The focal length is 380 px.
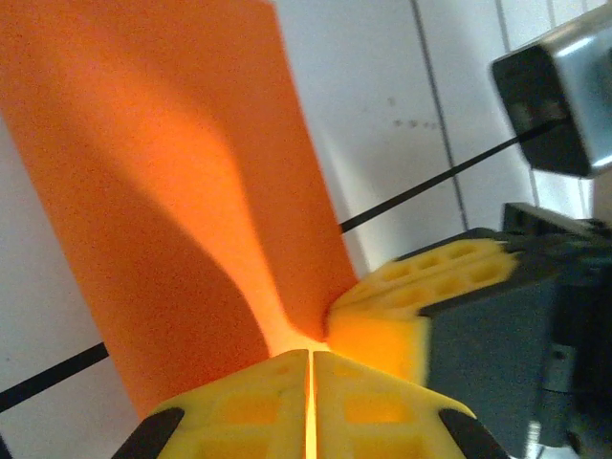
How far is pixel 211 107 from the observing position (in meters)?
0.112

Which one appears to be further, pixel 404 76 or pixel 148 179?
pixel 404 76

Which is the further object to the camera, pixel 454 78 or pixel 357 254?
pixel 454 78

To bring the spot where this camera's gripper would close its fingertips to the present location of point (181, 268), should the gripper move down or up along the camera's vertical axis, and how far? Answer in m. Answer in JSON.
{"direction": "up", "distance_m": 0.024}

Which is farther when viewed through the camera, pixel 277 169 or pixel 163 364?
pixel 277 169

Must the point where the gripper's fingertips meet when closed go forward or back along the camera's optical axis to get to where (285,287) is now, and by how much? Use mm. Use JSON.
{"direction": "forward", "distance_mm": 33}

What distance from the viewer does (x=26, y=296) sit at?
0.083 meters

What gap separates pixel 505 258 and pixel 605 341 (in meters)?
0.033

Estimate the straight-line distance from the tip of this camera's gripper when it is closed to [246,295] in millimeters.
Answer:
33

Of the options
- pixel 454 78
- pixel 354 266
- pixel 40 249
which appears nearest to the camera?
pixel 40 249

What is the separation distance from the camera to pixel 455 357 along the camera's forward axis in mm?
105

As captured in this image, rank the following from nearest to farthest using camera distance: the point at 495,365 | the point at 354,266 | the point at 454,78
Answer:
the point at 495,365 < the point at 354,266 < the point at 454,78

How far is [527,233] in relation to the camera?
0.147 meters

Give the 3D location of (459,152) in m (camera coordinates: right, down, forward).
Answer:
(0.083, -0.042, 0.201)

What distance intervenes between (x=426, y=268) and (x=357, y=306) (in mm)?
31

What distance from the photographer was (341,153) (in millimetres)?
146

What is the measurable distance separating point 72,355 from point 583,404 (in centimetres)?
14.1

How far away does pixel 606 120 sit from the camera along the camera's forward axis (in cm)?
9.9

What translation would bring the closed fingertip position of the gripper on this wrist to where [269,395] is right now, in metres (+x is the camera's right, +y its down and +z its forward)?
(-0.008, -0.003, -0.022)

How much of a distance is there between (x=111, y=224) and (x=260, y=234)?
44 mm

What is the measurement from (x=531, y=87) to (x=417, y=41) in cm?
8.3

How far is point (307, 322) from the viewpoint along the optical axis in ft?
0.431

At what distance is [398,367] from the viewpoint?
11.2 cm

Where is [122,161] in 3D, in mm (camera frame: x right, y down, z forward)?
(-46, -18, 95)

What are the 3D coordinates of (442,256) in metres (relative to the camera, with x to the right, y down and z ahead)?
(0.050, 0.009, 0.136)

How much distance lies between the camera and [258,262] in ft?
0.393

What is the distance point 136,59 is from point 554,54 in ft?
0.360
